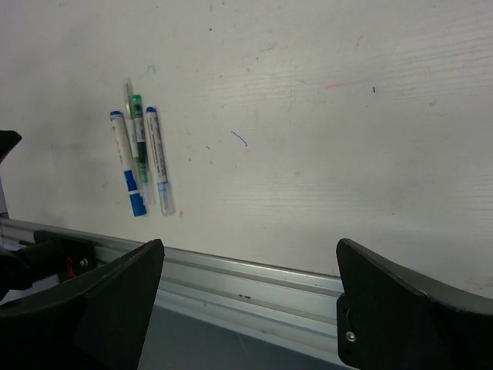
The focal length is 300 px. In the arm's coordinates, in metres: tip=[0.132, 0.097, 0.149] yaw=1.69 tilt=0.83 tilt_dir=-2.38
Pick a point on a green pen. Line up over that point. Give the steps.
Green pen: at (142, 165)
Going straight down, the gripper lands at: (339, 177)
Error right in the picture ~ -0.253 m
Error up in the picture ~ -0.011 m, after correcting for the viewing angle (in raw pixels, the point is above the landing spot)
Picture right, in the arm's axes = (cos(yaw), sin(yaw)) = (cos(1.69), sin(1.69)) = (-0.119, 0.993)
Picture up, in the arm's axes = (-sin(yaw), cos(yaw)) = (-0.993, -0.119)
Move = error right * picture right + error up * picture up = -0.253 * (-0.119, 0.993) + (-0.011) * (-0.993, -0.119) = (0.041, -0.250) m
New position = tip + move = (0.132, 0.097) + (0.041, -0.250) = (0.173, -0.153) m
Distance to move = sqrt(0.041**2 + (-0.250)**2) = 0.253 m
Lined up before the move (within 0.02 m)? 0.253 >= 0.02, so no
